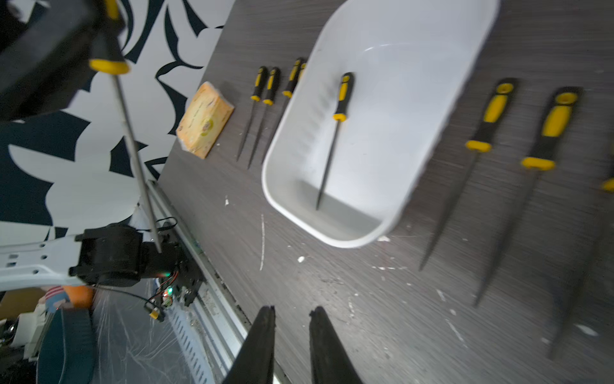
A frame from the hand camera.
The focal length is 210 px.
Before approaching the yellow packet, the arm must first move 174 mm to the left and 36 mm up.
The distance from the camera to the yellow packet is 428 mm.
